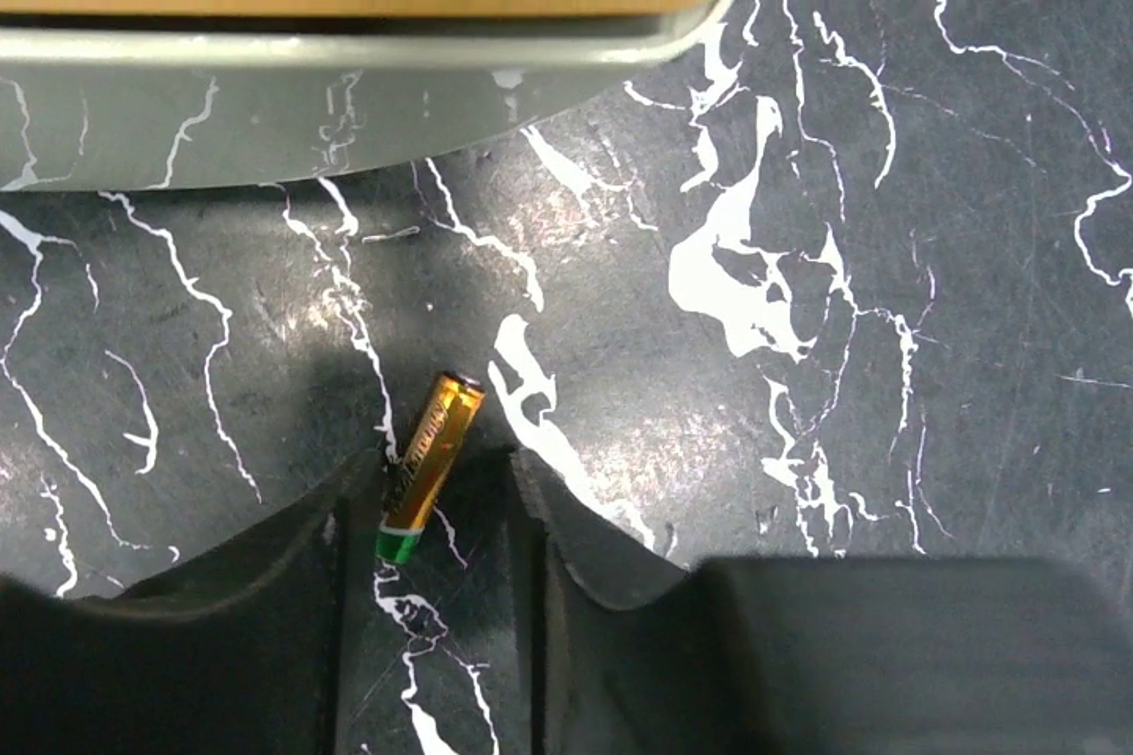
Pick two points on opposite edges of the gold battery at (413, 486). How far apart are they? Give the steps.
Actual span ≈ 4.5 cm
Opposite edges: (382, 556), (463, 377)
Span in pixels = sqrt((463 - 382)^2 + (556 - 377)^2) = 196 px
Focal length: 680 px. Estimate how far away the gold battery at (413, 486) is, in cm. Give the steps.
Distance = focal length * actual span / span in pixels = 680 * 4.5 / 196 = 15.6 cm
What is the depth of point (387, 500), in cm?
15.4
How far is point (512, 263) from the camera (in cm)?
15.0
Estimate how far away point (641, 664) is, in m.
0.04
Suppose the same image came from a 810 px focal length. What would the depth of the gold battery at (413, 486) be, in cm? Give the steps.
Distance = focal length * actual span / span in pixels = 810 * 4.5 / 196 = 18.6 cm
